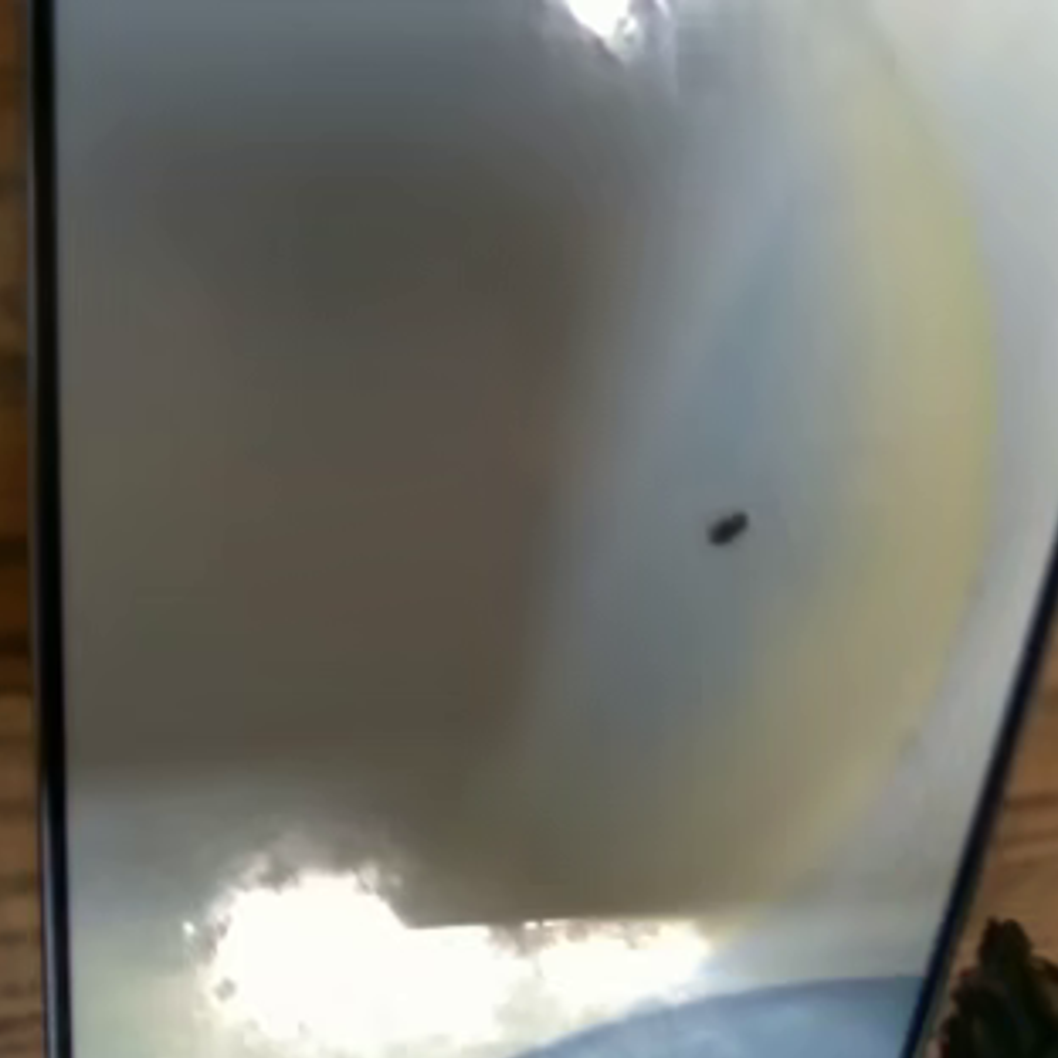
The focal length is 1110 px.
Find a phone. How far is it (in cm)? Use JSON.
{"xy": [591, 310], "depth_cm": 7.8}
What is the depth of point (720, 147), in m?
0.075
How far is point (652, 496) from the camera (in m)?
0.083
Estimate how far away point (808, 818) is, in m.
0.093
